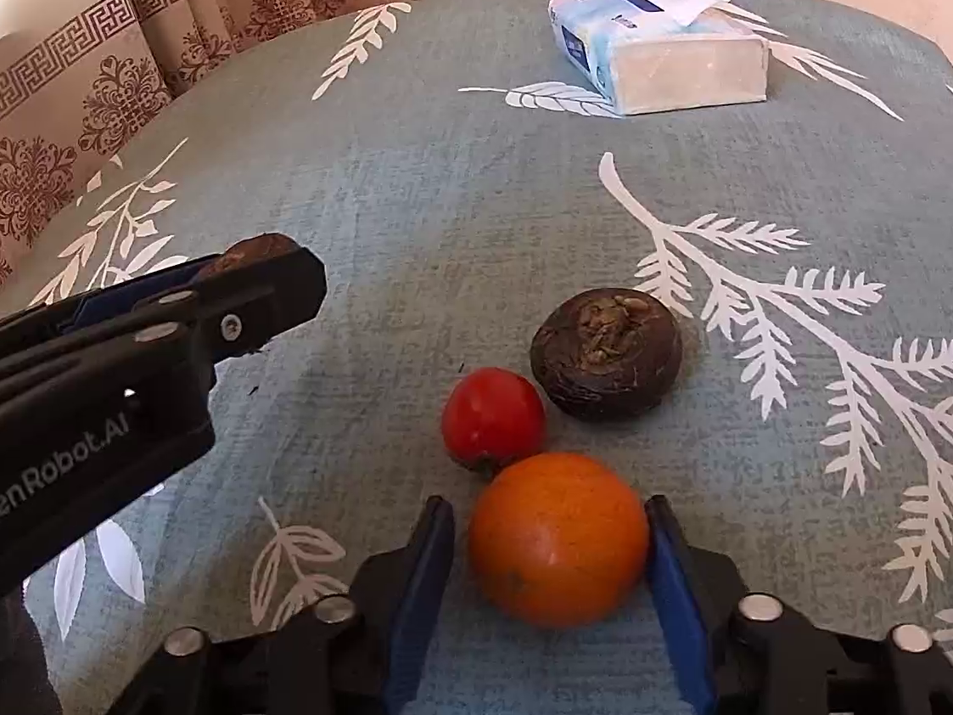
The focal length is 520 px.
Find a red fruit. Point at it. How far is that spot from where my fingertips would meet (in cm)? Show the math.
Where the fingertips would meet: at (546, 525), depth ≈ 12.9 cm
Red fruit: at (494, 411), depth ≈ 12.8 cm
Forward = object depth - fingertip depth = 12.8 - 12.9 = -0.1 cm
Right of the fingertips ≈ -1.3 cm
Down from the fingertips ≈ -2.9 cm
Distance = sqrt(forward^2 + right^2 + down^2) = sqrt((-0.1)^2 + (-1.3)^2 + (-2.9)^2) = 3.2 cm
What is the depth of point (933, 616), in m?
0.097
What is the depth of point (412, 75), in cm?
31.1
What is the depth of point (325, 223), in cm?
22.0
